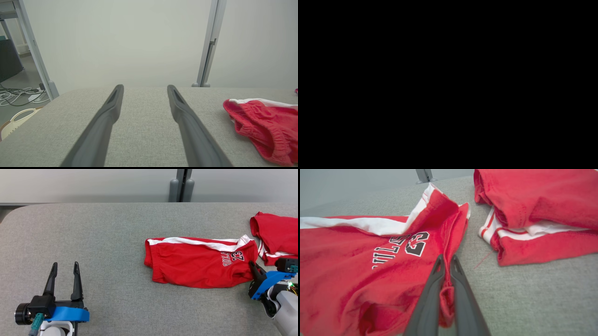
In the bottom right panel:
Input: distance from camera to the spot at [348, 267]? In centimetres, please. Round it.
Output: 11cm
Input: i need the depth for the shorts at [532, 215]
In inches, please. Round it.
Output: 4in
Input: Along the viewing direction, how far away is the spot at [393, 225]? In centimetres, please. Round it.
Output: 13cm
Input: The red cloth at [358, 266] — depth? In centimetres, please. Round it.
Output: 11cm
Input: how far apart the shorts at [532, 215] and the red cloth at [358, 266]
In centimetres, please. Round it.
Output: 17cm
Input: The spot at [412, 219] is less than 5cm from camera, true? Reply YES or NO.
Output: NO
